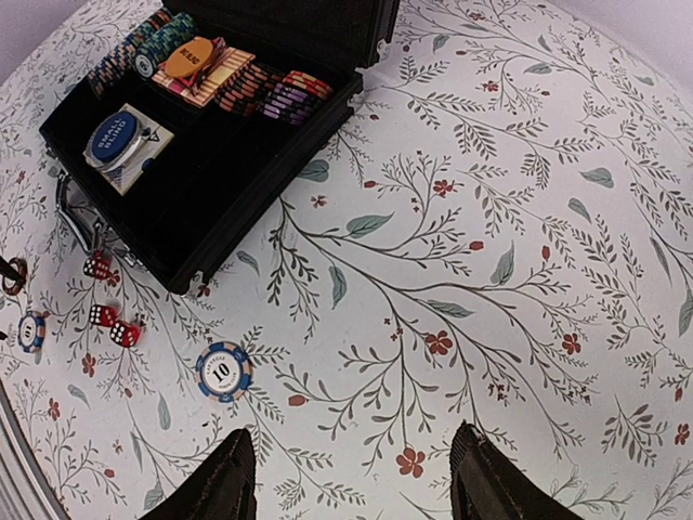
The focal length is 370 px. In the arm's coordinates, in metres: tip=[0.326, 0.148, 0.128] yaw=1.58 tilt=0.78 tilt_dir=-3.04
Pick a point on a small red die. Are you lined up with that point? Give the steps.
Small red die: at (123, 333)
Where the gripper would land if lowered vertically: (372, 411)
Error right in the image: about -0.173 m
Error up in the image: about 0.047 m
Image right, in the arm's axes = (cos(yaw), sin(yaw)) = (cos(1.58), sin(1.58)) = (-0.009, 1.000)
Image up, in the arm's axes = (-sin(yaw), cos(yaw)) = (-1.000, -0.009)
Move = error right * image right + error up * image up = -0.173 * (-0.009, 1.000) + 0.047 * (-1.000, -0.009) = (-0.045, -0.173) m
New position = tip + move = (0.326, 0.148) + (-0.045, -0.173) = (0.281, -0.025) m
Length of the move = sqrt((-0.045)^2 + (-0.173)^2) = 0.179 m
Lined up (within 0.02 m)? 0.179 >= 0.02, so no
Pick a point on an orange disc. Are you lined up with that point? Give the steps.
Orange disc: at (191, 56)
Where the gripper would land if lowered vertically: (372, 411)
Error right in the image: about -0.143 m
Error up in the image: about 0.278 m
Image right, in the arm's axes = (cos(yaw), sin(yaw)) = (cos(1.58), sin(1.58)) = (-0.009, 1.000)
Image up, in the arm's axes = (-sin(yaw), cos(yaw)) = (-1.000, -0.009)
Move = error right * image right + error up * image up = -0.143 * (-0.009, 1.000) + 0.278 * (-1.000, -0.009) = (-0.277, -0.146) m
New position = tip + move = (0.326, 0.148) + (-0.277, -0.146) = (0.049, 0.002) m
Length of the move = sqrt((-0.277)^2 + (-0.146)^2) = 0.313 m
Lined up (within 0.02 m)? 0.313 >= 0.02, so no
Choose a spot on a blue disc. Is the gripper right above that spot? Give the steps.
Blue disc: at (116, 130)
Where the gripper would land if lowered vertically: (372, 411)
Error right in the image: about -0.203 m
Error up in the image: about 0.209 m
Image right, in the arm's axes = (cos(yaw), sin(yaw)) = (cos(1.58), sin(1.58)) = (-0.009, 1.000)
Image up, in the arm's axes = (-sin(yaw), cos(yaw)) = (-1.000, -0.009)
Move = error right * image right + error up * image up = -0.203 * (-0.009, 1.000) + 0.209 * (-1.000, -0.009) = (-0.207, -0.205) m
New position = tip + move = (0.326, 0.148) + (-0.207, -0.205) = (0.119, -0.057) m
Length of the move = sqrt((-0.207)^2 + (-0.205)^2) = 0.291 m
Lined up (within 0.02 m)? 0.291 >= 0.02, so no
